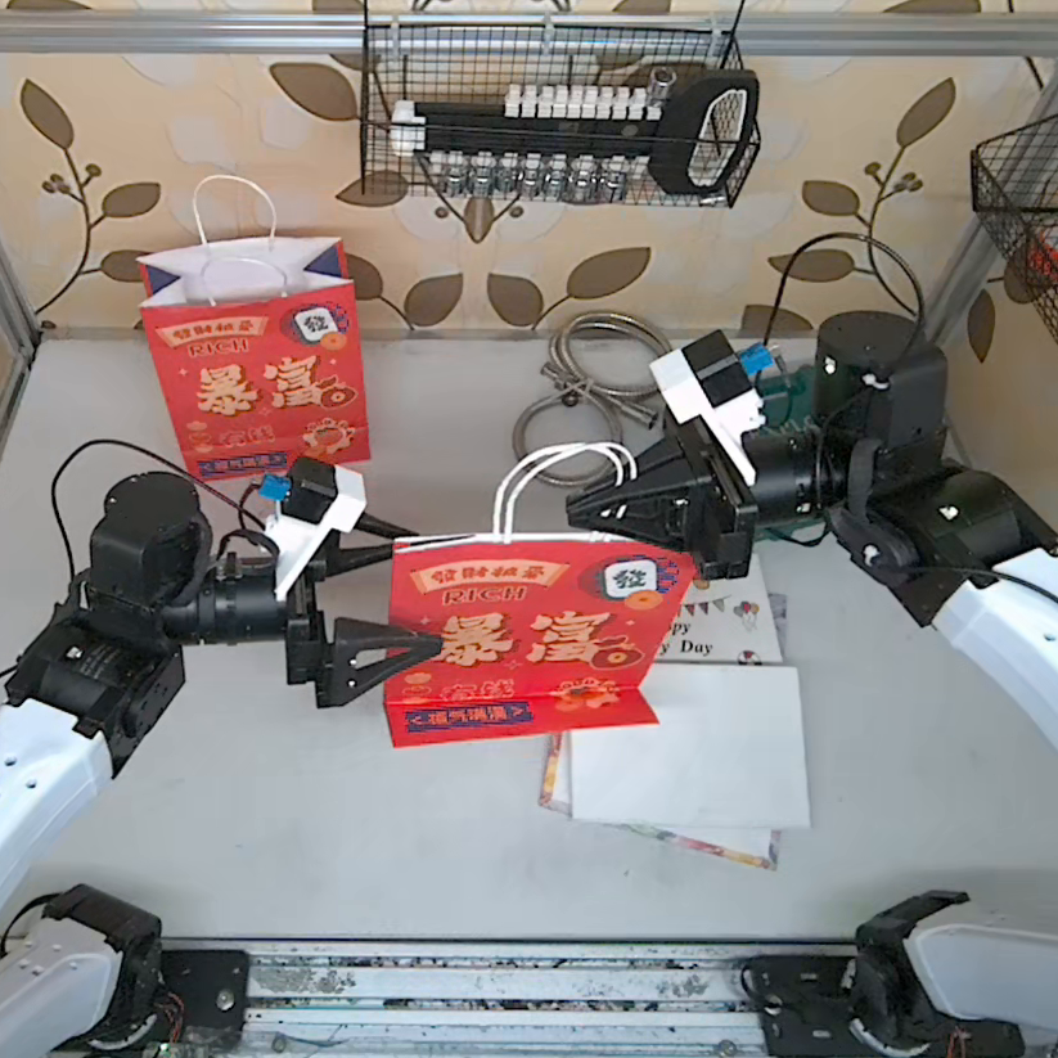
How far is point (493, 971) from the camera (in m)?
0.78
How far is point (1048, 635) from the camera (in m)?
0.47
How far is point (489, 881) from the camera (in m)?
0.82
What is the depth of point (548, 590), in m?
0.66
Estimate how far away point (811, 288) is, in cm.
119.6
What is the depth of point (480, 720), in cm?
74.0
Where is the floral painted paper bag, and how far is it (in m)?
(759, 846), 0.832 m
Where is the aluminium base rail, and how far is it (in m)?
(358, 1040), 0.740 m
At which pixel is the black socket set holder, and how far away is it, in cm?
(698, 133), 85.2 cm
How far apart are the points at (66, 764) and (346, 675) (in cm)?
17.6
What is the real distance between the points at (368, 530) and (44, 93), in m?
0.65
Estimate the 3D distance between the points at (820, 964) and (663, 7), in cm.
86.7
